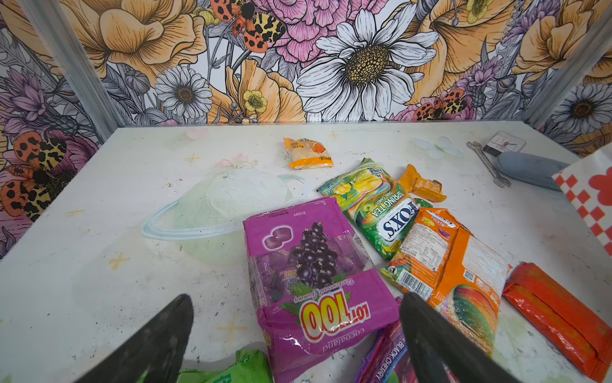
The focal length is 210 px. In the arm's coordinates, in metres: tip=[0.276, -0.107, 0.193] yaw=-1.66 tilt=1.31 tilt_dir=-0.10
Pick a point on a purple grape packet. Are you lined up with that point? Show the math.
Purple grape packet: at (311, 265)
Going straight down, the gripper lands at: (289, 374)
Error right in the image ≈ 0.021 m
Error up in the image ≈ 0.081 m
Image right, in the arm's axes = (cos(yaw), sin(yaw)) = (cos(-1.66), sin(-1.66)) = (-0.089, -0.996)
Image up, in the arm's axes = (-sin(yaw), cos(yaw)) = (0.996, -0.089)
Move = error right · image right + error up · image up = 0.021 · (-0.089, -0.996) + 0.081 · (0.996, -0.089) = (0.079, -0.028) m
New position = tip + move = (0.276, -0.107) + (0.079, -0.028) = (0.355, -0.135) m
Length of the move = √(0.079² + (-0.028)²) = 0.084 m
Lined up (within 0.02 m)? 0.084 ≥ 0.02, so no
